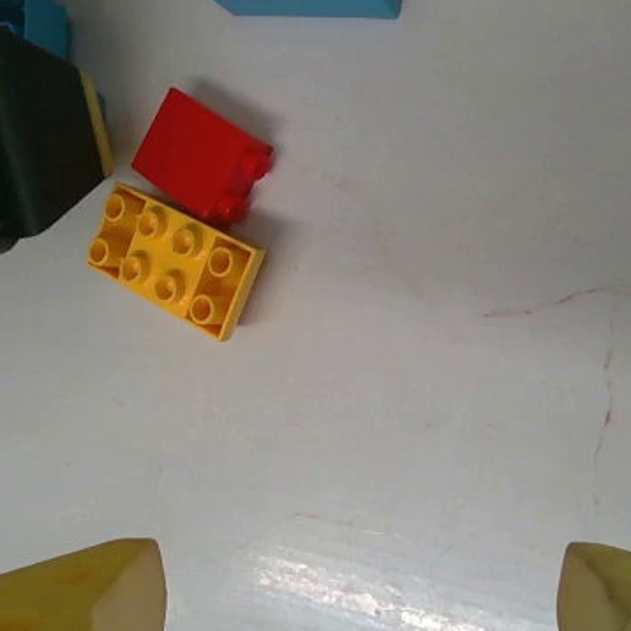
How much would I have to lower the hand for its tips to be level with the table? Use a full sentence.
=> To bring its tips level with the table, the hand must descend 11.4 cm.
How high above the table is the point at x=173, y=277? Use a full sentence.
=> The point at x=173, y=277 is 2.3 cm above the table.
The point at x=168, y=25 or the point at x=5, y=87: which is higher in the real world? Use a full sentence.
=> Of the point at x=168, y=25 and the point at x=5, y=87, the point at x=5, y=87 is higher.
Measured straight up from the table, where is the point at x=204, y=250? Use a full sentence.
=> Relative to the table, the height of the point at x=204, y=250 is 1.9 cm.
